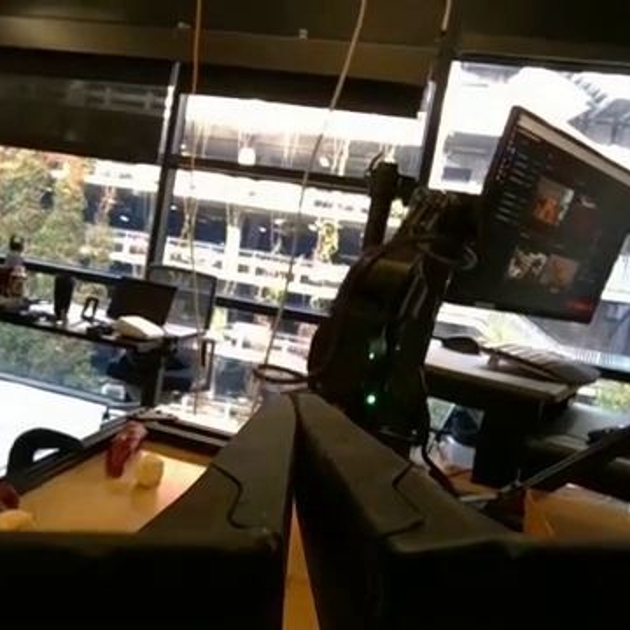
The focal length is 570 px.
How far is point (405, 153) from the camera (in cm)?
313.5
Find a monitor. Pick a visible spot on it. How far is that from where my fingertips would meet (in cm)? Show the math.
Where the fingertips would meet: pixel (295, 420), depth ≈ 11.0 cm
Monitor: pixel (562, 195), depth ≈ 109.6 cm
Ahead = object depth − fingertip depth = 109.6 − 11.0 = 98.6 cm
Right of the fingertips ≈ 61.2 cm
Down from the fingertips ≈ -26.4 cm
Distance = √(ahead² + right² + down²) = √(98.6² + 61.2² + (-26.4)²) = 119.0 cm
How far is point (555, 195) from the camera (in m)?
1.081
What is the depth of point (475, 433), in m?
1.046
